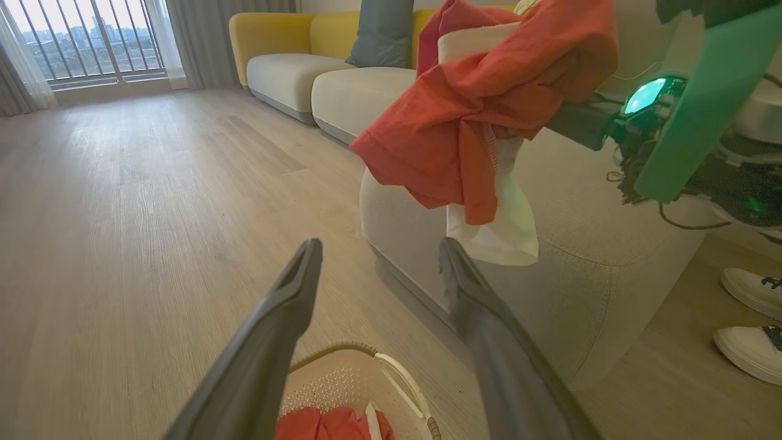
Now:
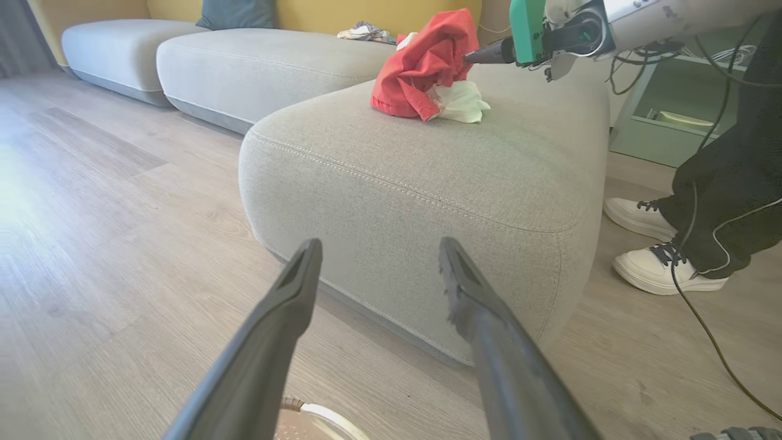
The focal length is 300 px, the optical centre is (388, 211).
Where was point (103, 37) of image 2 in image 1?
[277, 67]
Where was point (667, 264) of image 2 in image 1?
[778, 348]
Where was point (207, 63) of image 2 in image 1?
[348, 94]
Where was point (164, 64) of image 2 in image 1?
[317, 92]
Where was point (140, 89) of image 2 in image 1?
[296, 109]
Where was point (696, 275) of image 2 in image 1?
out of view
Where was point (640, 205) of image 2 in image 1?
[766, 281]
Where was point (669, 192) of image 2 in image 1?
out of view
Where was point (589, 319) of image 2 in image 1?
[668, 384]
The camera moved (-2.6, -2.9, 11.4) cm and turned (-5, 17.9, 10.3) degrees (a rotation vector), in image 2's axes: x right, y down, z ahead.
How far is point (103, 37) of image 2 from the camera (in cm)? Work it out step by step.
Match in image 1: (277, 67)
Lens distortion: too large to triangulate
Depth by eye ≈ 141.9 cm
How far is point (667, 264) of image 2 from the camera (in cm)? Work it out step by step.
Match in image 1: (778, 348)
Lens distortion: too large to triangulate
Depth by eye ≈ 68.1 cm
